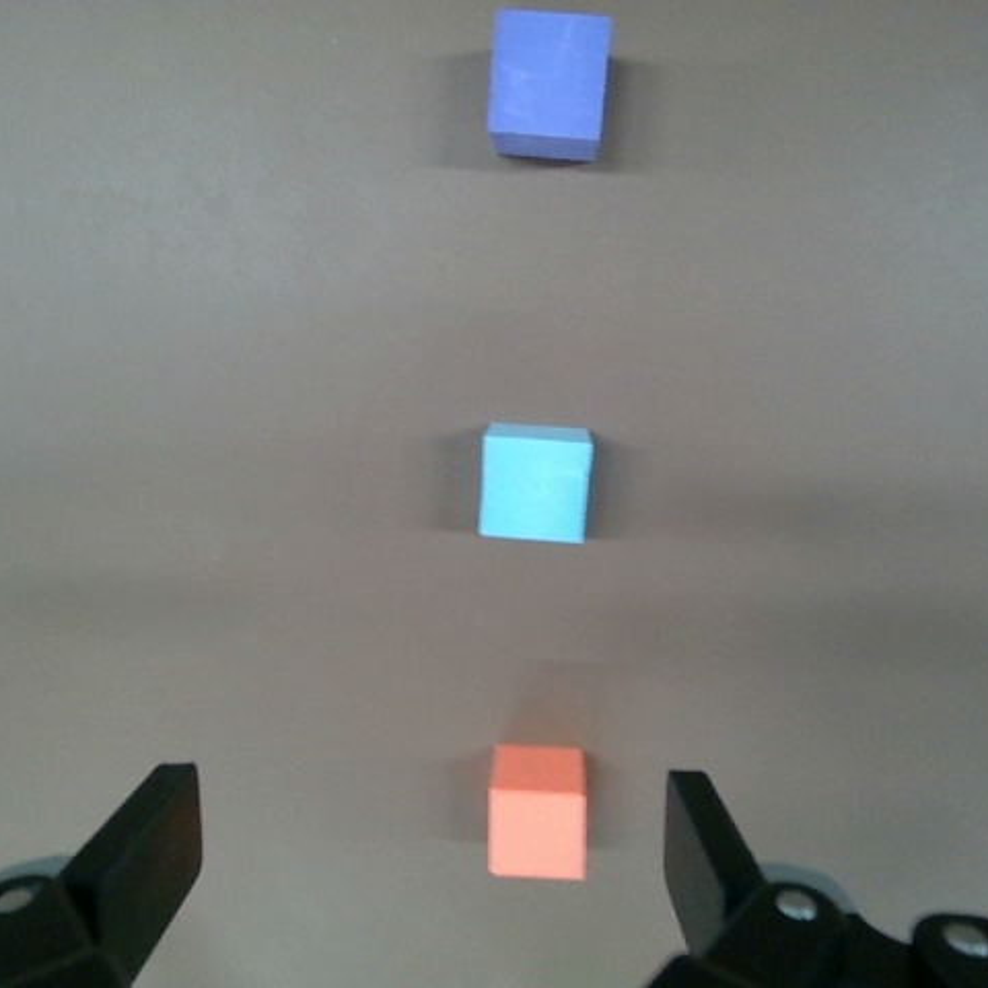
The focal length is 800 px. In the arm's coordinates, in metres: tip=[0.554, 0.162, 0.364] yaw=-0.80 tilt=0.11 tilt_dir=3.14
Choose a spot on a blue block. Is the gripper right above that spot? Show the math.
Blue block: at (550, 56)
Going straight down, the gripper lands at: (511, 495)
Offset right in the image ≈ 0.023 m
Offset up in the image ≈ 0.236 m
Image right, in the arm's axes = (cos(yaw), sin(yaw)) = (cos(-0.80), sin(-0.80)) = (0.697, -0.717)
Image up, in the arm's axes = (-sin(yaw), cos(yaw)) = (0.717, 0.697)
Move = offset right × image right + offset up × image up = 0.023 × (0.697, -0.717) + 0.236 × (0.717, 0.697) = (0.185, 0.148) m
Goal = tip + move = (0.554, 0.162) + (0.185, 0.148) = (0.739, 0.310) m
Distance to move = √(0.185² + 0.148²) = 0.237 m
Lined up (within 0.02 m)? 0.237 ≥ 0.02, so no
